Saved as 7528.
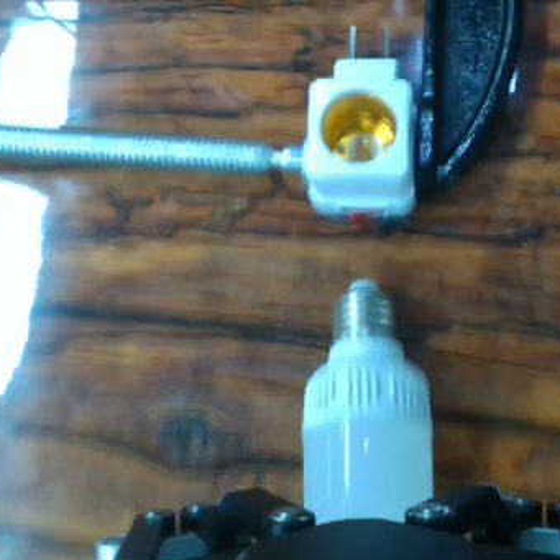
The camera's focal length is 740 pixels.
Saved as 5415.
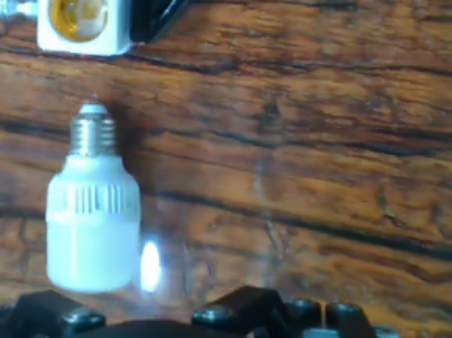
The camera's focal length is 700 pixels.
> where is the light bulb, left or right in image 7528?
Right
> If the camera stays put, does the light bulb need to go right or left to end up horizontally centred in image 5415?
Right
